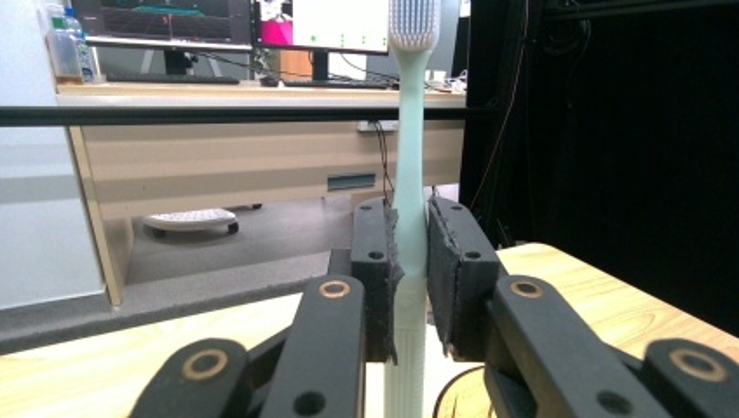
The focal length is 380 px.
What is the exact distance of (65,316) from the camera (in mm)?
1203

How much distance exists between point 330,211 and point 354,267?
7.199 feet

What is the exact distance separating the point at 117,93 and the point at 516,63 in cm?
125.3

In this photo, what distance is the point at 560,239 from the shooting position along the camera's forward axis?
145.3 centimetres

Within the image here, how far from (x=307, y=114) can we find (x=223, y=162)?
0.419 metres

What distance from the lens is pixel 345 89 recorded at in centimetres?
153.8

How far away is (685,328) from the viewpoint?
1.250 feet

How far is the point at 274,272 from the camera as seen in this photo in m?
1.575

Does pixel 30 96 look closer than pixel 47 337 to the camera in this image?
Yes

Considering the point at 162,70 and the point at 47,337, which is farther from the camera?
the point at 162,70

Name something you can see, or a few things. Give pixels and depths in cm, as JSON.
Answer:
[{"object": "wooden desk", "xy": [234, 164], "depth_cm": 134.0}, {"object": "toothbrush", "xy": [408, 175], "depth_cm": 9.7}]

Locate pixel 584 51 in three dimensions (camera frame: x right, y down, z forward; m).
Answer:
(0.738, -0.535, 1.274)

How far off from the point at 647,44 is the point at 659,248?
0.612m

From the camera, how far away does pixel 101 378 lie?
0.936ft

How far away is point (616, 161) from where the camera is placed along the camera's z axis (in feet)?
4.045

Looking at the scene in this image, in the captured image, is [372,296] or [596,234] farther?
[596,234]

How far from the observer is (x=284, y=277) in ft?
5.053

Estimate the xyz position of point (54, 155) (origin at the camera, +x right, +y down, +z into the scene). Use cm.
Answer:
(-90.5, -15.2, 108.0)
